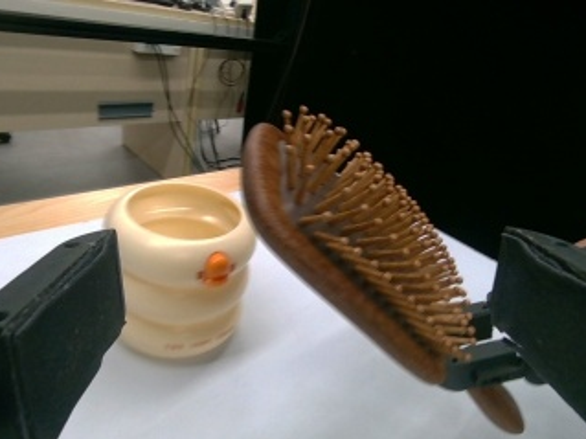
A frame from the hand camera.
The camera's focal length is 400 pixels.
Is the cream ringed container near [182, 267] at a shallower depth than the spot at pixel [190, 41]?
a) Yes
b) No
a
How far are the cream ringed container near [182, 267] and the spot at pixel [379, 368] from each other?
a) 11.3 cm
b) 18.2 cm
b
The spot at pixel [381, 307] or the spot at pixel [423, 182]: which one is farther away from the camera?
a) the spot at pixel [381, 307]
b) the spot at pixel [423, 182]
b
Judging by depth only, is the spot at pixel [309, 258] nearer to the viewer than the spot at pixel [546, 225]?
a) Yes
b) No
a
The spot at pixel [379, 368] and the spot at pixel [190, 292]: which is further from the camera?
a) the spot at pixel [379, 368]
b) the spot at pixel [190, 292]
a
